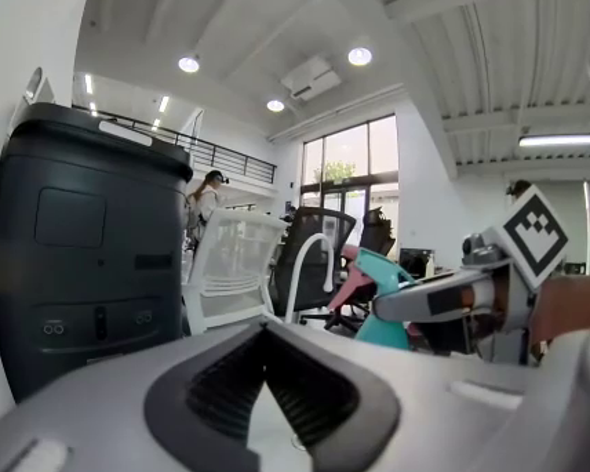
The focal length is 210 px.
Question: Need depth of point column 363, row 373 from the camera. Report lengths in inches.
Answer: Around 2.5 inches.

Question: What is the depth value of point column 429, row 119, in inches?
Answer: Around 87.1 inches.

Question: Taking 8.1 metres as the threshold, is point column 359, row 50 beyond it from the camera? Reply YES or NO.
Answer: NO.

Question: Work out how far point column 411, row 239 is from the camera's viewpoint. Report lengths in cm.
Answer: Around 430.3 centimetres.

